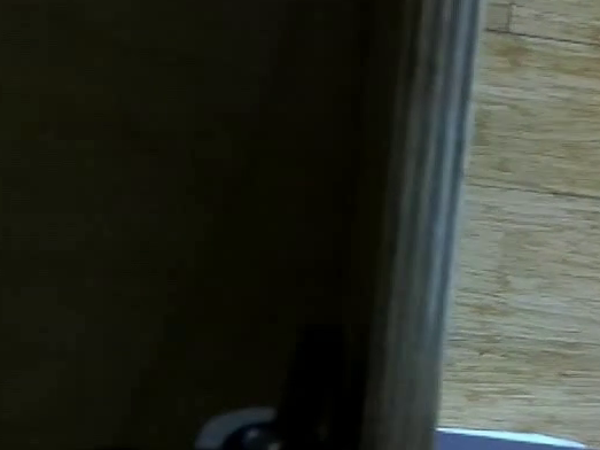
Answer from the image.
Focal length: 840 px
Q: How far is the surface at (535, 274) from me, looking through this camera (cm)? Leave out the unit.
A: 76.3
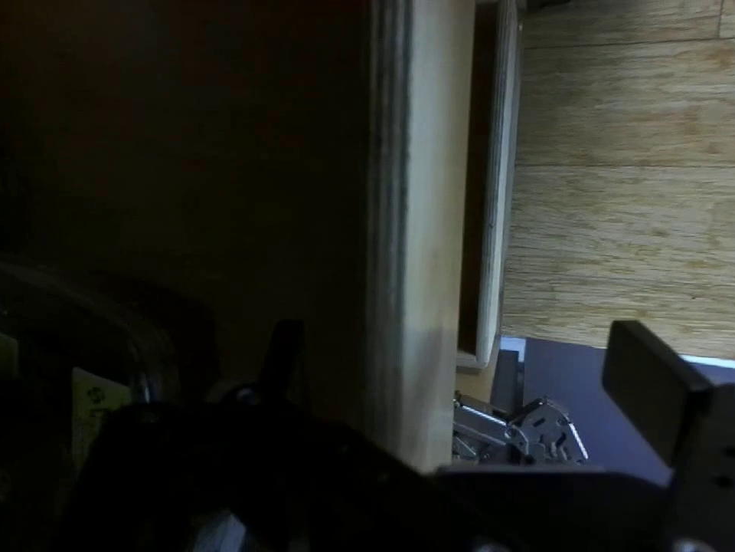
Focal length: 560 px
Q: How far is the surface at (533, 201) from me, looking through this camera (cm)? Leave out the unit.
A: 72.4
